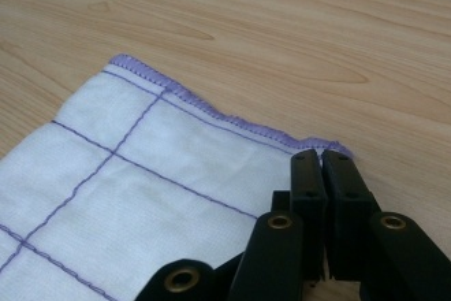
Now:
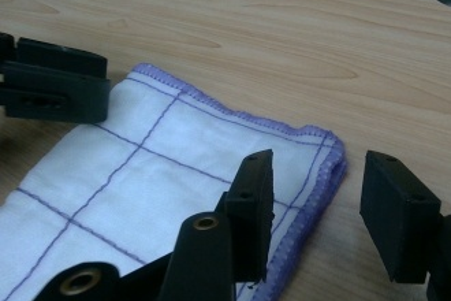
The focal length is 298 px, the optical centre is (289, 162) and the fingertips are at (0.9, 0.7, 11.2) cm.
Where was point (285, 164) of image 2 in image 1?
[284, 182]
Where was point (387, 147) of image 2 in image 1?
[401, 166]
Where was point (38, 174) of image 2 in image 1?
out of view
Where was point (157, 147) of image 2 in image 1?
[134, 154]
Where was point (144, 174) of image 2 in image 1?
[116, 188]
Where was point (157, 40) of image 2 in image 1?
[142, 28]
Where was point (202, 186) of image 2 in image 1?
[186, 206]
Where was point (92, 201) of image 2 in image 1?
[51, 220]
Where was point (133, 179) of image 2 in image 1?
[103, 194]
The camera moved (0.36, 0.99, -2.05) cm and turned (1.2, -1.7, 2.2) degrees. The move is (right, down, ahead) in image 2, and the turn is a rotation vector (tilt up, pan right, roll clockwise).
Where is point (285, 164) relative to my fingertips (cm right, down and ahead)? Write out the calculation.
In image 1: (284, 182)
Lens distortion: small
With the camera's turn undone = (284, 182) rotated by (-1.2, 1.7, -2.2) degrees = (294, 188)
Disparity in y = 188 - 164 = 24 px
Pixels from centre = 188 - 162 = 26 px
Depth = (focal length * move down - pixels from centre * move ahead) / disparity = (298 * 0.99 - 26 * (-2.05)) / 24 = (295.02 - (-53.3)) / 24 = 348.32 / 24 = 14.5 cm
Right of the camera = (x - centre x) * depth / focal length = (285 - 289) * 14.5 / 298 = -0.2 cm
Down from the camera = (y - centre y) * depth / focal length = (164 - 162) * 14.5 / 298 = 0.1 cm
Offset = (right, down, depth) - fingertips = (-0.2, 0.1, 14.5) - (0.9, 0.7, 11.2) = (-1.1, -0.6, 3.3) cm
Between the fingers? no
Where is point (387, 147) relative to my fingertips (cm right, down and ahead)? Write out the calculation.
In image 1: (401, 166)
Lens distortion: small
With the camera's turn undone = (401, 166) rotated by (-1.2, 1.7, -2.2) degrees = (411, 168)
Disparity in x = 411 - 387 = 24 px
Pixels from centre = 411 - 289 = 122 px
Depth = (focal length * move right - pixels from centre * move ahead) / disparity = (298 * 0.36 - 122 * (-2.05)) / 24 = (107.28 - (-250.1)) / 24 = 357.38 / 24 = 14.9 cm
Right of the camera = (x - centre x) * depth / focal length = (387 - 289) * 14.9 / 298 = 4.9 cm
Down from the camera = (y - centre y) * depth / focal length = (147 - 162) * 14.9 / 298 = -0.8 cm
Offset = (right, down, depth) - fingertips = (4.9, -0.8, 14.9) - (0.9, 0.7, 11.2) = (4.0, -1.5, 3.7) cm
Between the fingers? no
